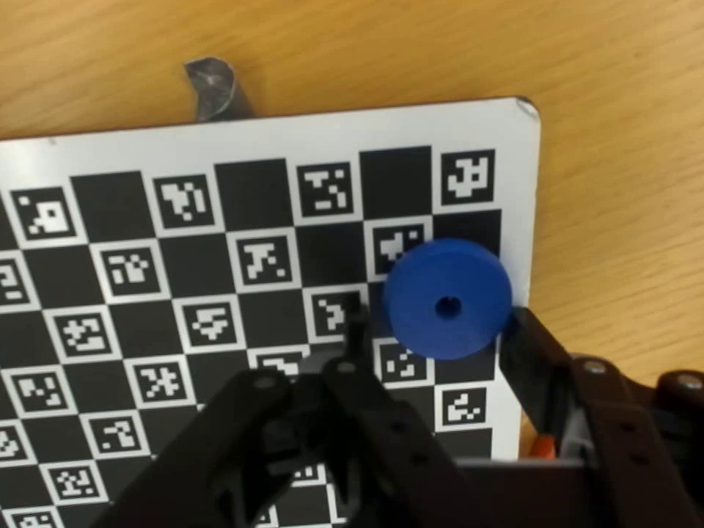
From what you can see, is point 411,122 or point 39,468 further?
point 39,468

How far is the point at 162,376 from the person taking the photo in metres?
0.175

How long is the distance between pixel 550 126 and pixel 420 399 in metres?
0.097

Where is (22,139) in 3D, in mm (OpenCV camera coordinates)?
(-88, -33, 142)

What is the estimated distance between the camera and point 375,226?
0.514 ft

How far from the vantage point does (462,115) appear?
145 millimetres

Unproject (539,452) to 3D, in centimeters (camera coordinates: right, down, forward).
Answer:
(7.0, 7.1, 20.2)

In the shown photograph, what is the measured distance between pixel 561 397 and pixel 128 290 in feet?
0.408

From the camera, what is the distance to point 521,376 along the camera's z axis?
0.153 m

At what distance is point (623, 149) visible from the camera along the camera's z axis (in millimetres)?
170

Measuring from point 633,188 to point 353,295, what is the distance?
96 millimetres

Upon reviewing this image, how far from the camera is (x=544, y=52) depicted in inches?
6.26

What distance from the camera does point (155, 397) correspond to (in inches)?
7.00

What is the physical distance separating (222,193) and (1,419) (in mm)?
113

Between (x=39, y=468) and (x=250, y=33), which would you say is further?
(x=39, y=468)

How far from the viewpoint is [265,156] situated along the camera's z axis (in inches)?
5.78

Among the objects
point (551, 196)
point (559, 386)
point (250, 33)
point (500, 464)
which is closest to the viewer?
point (500, 464)

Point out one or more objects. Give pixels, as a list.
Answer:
- blue ring [449, 299]
